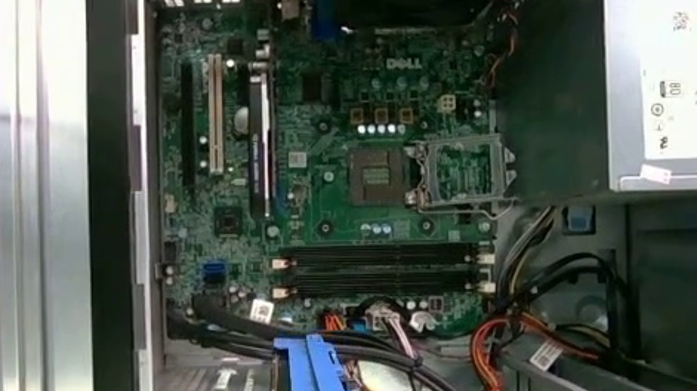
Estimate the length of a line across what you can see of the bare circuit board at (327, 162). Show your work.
True size: about 20.0 cm
Opposite edges: (320, 311), (334, 40)
Size in pixels = sqrt((334 - 320)^2 + (311 - 40)^2) = 271 px
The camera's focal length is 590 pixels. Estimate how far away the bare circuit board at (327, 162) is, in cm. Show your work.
Depth = focal length * true size / size in pixels = 590 * 20.0 / 271 = 43.5 cm
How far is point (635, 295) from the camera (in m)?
0.429
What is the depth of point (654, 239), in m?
0.410
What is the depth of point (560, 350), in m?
0.393
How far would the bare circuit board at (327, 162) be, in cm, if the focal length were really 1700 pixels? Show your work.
Depth = focal length * true size / size in pixels = 1700 * 20.0 / 271 = 125.5 cm
